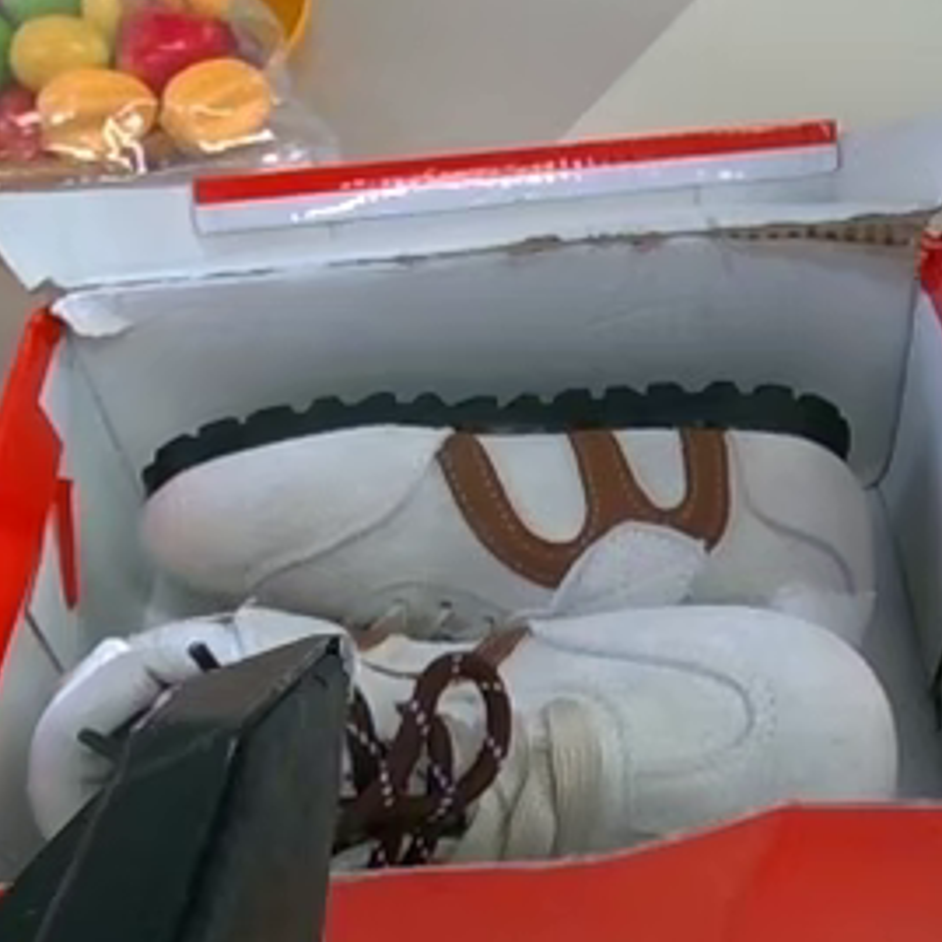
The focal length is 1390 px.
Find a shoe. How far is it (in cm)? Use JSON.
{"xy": [418, 530], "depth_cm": 28.5}
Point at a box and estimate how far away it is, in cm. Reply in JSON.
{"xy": [698, 257], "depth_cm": 29.4}
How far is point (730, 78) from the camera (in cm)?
46.5
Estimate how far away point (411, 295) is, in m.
0.297
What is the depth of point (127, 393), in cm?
31.1
